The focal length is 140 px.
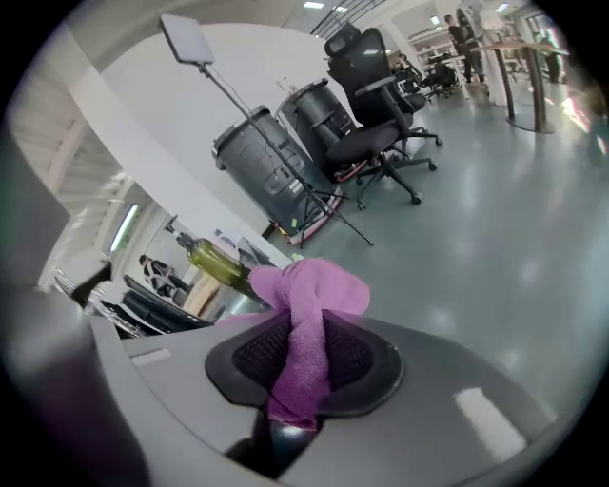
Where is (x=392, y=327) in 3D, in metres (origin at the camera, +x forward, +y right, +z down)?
(0.068, 0.049, 0.051)

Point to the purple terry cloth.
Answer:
[309, 290]

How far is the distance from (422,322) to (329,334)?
1.998 feet

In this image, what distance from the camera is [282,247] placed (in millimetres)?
1441

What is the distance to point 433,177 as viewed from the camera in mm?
756

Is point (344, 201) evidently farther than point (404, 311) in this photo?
Yes

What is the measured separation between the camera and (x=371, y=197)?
3.436 feet

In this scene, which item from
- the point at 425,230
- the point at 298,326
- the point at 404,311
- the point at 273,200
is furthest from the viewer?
the point at 273,200

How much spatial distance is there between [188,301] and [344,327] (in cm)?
57.5

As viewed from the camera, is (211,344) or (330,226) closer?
(211,344)

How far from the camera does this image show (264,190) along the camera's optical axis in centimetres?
101.2

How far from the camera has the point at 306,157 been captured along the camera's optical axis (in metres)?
1.08

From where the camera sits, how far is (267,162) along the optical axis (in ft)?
3.09

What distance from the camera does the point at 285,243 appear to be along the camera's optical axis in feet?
4.75

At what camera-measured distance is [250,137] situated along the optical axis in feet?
2.73

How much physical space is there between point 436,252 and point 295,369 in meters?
0.77

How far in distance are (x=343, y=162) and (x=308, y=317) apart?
0.96m

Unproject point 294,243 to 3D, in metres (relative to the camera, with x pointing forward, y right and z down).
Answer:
(1.233, -0.102, 0.036)
